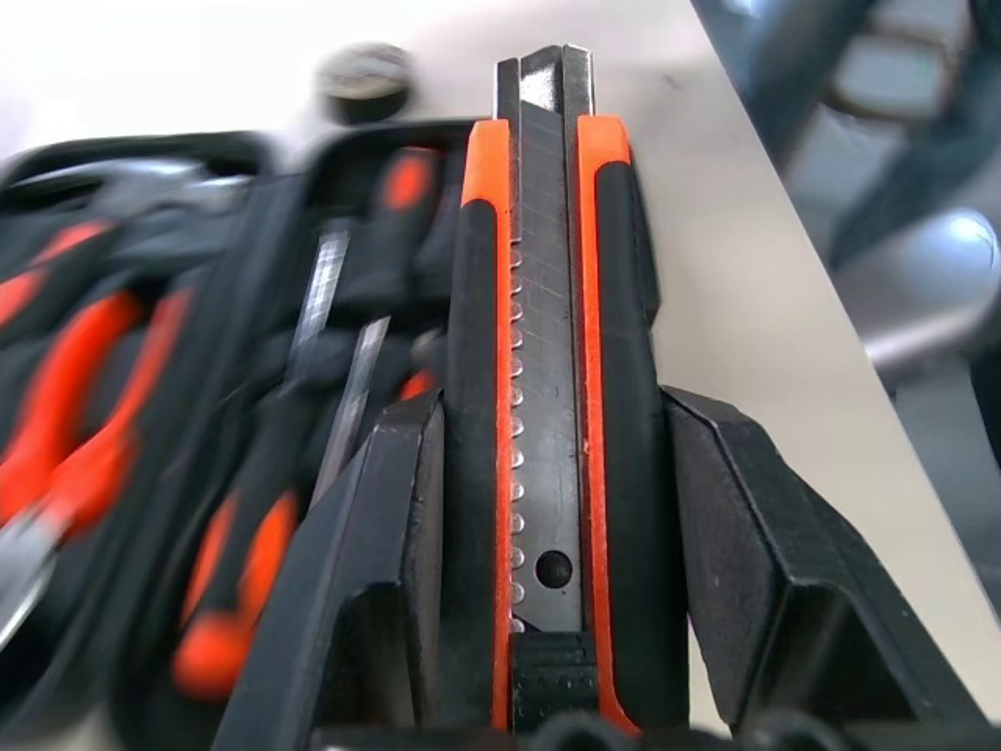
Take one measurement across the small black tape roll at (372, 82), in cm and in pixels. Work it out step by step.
Physical span ≈ 4.1 cm
Endpoints: (321, 92), (410, 75)
Span in the image = √((410 − 321)² + (92 − 75)²) = 91 px
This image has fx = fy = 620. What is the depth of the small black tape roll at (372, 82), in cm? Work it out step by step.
Distance = focal length × physical span ÷ span in the image = 620 × 4.1 ÷ 91 = 27.9 cm
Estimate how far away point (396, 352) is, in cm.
20.2
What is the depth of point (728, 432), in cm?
7.2
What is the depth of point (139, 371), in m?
0.202
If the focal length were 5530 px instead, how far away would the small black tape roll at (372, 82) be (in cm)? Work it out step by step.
Distance = focal length × physical span ÷ span in the image = 5530 × 4.1 ÷ 91 = 249.2 cm
